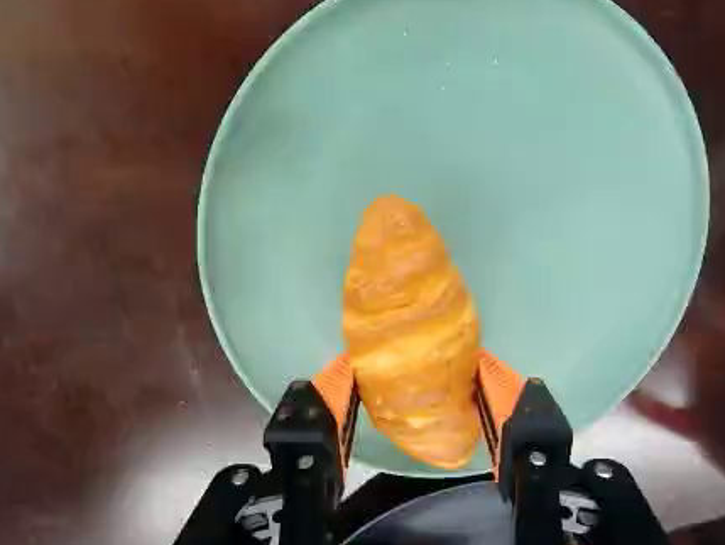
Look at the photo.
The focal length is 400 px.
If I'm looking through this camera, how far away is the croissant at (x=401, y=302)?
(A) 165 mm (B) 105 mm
A
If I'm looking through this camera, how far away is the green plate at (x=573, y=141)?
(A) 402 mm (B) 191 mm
B
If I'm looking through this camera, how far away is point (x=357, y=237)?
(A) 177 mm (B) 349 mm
A
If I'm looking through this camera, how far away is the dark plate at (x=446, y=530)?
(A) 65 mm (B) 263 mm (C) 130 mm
B
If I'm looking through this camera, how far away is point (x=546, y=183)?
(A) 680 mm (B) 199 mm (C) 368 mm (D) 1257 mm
B
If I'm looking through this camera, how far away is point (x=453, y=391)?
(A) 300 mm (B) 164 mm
B
